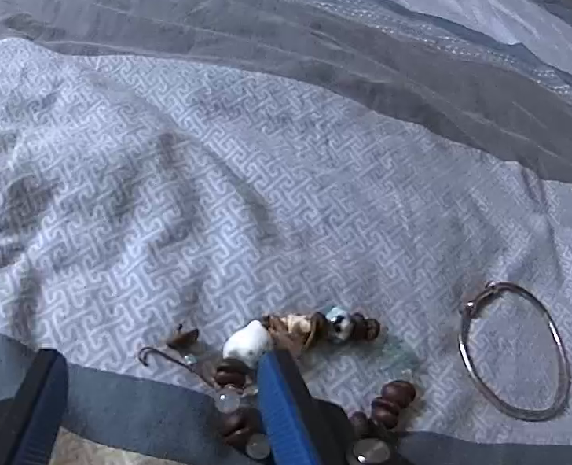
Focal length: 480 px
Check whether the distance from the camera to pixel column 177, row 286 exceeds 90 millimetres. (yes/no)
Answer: yes
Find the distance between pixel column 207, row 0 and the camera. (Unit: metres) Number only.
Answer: 0.33
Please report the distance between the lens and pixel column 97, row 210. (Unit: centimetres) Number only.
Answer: 18
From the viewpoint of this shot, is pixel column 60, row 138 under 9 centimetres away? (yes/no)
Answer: no
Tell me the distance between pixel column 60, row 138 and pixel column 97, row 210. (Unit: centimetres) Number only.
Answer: 5
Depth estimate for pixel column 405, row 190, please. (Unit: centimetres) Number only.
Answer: 24
